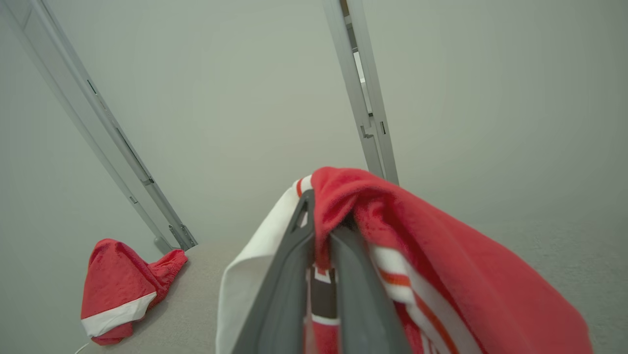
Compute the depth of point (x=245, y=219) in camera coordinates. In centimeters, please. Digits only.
100.0

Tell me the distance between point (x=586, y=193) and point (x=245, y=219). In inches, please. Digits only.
40.7

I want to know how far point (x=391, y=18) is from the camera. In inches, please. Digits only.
20.4

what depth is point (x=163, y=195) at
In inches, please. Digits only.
44.2

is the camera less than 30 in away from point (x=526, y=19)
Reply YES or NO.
YES.

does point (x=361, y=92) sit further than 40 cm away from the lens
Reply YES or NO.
YES.

